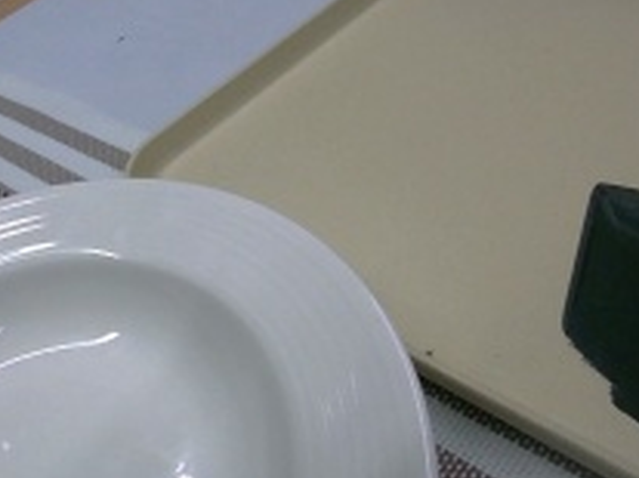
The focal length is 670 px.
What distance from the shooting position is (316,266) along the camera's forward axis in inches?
7.12

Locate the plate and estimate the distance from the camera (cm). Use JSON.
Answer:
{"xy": [158, 411], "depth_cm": 18.7}

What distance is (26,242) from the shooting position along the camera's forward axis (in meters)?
0.212

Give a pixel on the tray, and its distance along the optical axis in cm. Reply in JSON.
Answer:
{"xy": [572, 103], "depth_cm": 26.9}

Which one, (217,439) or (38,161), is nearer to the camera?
(217,439)

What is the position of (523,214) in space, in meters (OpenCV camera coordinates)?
(0.065, -0.008, 0.229)

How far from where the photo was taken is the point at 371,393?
153mm

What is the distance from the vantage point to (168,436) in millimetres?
181

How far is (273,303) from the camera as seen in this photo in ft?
0.586

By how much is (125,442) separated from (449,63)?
0.688ft

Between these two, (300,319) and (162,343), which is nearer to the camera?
(300,319)

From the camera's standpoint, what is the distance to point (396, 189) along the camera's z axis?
9.69 inches

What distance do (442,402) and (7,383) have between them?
13.0 centimetres

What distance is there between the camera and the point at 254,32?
0.356 metres

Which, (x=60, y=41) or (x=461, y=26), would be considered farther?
(x=60, y=41)

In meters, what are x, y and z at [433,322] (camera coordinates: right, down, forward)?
(0.032, 0.024, 0.201)

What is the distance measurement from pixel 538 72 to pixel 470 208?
3.39 inches

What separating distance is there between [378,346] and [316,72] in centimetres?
18.2

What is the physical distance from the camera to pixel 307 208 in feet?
0.804
